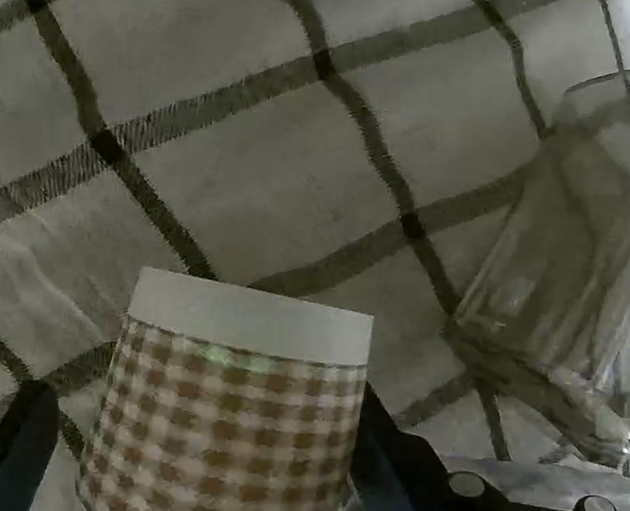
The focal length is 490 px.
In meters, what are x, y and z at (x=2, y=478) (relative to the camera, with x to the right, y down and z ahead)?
(-0.053, 0.041, 0.068)

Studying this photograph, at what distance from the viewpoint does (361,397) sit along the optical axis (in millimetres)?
95

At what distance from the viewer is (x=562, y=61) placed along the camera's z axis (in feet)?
0.469

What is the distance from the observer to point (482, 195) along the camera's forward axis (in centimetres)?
13.8

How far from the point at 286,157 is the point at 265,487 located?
0.078 meters

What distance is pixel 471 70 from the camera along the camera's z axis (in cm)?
13.3

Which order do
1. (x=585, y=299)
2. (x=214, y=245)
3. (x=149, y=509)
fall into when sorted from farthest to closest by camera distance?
(x=214, y=245) > (x=585, y=299) > (x=149, y=509)

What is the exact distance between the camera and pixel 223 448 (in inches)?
2.95

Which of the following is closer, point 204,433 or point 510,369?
point 204,433

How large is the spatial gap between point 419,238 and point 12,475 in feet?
0.372

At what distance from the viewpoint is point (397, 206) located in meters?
0.131

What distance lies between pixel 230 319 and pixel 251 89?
6.4 centimetres

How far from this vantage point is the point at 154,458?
7.4 centimetres

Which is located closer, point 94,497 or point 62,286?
point 94,497

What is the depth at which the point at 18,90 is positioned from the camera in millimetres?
102

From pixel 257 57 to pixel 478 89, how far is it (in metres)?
0.065

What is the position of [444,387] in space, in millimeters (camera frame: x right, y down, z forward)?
(41, 39, 143)

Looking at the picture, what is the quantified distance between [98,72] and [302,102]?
0.170ft

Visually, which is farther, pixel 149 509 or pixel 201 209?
pixel 201 209

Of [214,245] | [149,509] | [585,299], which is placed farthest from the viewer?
[214,245]

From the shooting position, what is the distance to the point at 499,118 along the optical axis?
137 millimetres

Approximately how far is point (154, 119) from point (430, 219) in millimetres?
78

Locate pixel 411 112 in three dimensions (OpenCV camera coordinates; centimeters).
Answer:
(2.7, -3.8, 12.9)
